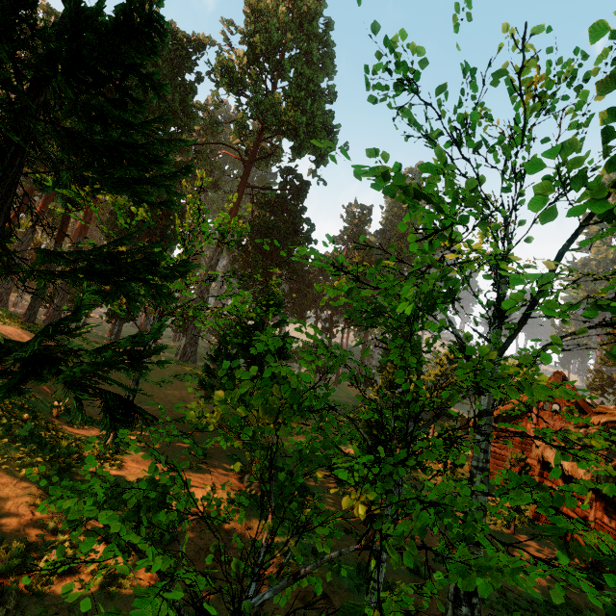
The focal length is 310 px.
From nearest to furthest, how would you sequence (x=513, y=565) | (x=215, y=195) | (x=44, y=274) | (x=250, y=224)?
(x=513, y=565) < (x=44, y=274) < (x=250, y=224) < (x=215, y=195)

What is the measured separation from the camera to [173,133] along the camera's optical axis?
35156mm

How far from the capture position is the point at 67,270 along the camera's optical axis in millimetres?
6574

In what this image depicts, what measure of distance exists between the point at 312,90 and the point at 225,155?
48138 mm

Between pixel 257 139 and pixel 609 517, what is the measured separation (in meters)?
44.6

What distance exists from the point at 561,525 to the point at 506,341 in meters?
5.17

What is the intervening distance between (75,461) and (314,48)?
43.7 meters

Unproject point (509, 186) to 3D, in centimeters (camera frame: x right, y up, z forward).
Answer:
(551, 333, 841)

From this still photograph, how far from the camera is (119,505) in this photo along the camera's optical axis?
345 inches

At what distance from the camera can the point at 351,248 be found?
61.3 metres

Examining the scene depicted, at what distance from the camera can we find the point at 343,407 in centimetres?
3506

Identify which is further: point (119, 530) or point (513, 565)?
point (513, 565)

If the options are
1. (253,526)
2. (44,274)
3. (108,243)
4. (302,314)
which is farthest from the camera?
(302,314)

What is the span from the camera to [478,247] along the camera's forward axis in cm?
1148

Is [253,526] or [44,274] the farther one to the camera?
[253,526]

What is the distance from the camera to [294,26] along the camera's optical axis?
3600cm

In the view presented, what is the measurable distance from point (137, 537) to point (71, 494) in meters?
0.90

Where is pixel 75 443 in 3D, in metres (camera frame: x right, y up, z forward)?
(-8.96, -5.21, 11.88)

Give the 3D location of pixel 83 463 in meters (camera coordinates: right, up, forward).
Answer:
(-7.53, -5.21, 10.32)

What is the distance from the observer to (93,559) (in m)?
3.44

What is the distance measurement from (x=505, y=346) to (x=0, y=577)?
12.0m

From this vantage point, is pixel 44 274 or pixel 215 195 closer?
pixel 44 274

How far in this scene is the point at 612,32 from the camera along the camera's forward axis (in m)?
4.59
